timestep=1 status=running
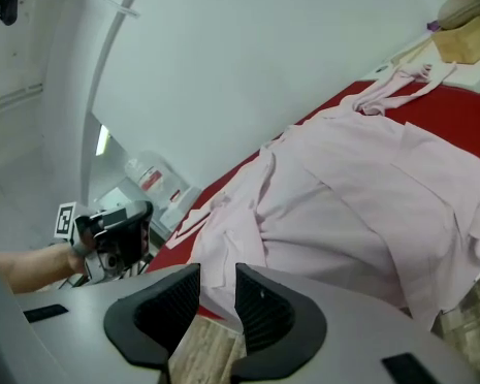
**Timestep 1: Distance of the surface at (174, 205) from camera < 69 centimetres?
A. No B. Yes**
A. No

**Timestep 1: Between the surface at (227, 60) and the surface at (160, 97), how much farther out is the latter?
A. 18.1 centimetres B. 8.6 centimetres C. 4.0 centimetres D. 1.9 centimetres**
A. 18.1 centimetres

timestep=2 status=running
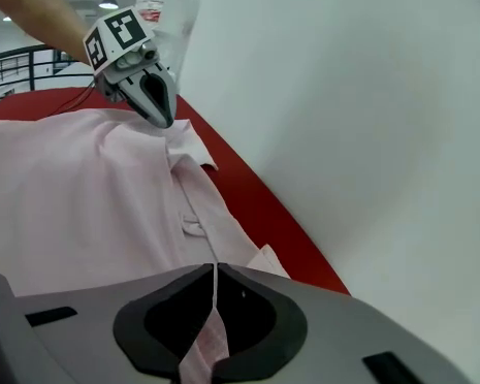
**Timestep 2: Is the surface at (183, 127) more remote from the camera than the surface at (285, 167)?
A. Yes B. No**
A. Yes

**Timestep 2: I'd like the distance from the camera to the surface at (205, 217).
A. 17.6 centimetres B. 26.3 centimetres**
A. 17.6 centimetres

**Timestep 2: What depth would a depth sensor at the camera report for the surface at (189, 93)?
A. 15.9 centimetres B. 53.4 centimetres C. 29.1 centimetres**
B. 53.4 centimetres

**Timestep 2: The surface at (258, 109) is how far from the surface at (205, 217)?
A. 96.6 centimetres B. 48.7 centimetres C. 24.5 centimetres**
C. 24.5 centimetres

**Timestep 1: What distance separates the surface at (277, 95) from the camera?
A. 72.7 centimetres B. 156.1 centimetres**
A. 72.7 centimetres

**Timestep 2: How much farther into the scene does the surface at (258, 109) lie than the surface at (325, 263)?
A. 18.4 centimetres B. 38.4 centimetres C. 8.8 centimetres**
C. 8.8 centimetres

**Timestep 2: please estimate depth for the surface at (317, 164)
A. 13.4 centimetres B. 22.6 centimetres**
B. 22.6 centimetres

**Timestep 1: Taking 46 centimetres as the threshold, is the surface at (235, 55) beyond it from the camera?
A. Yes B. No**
A. Yes

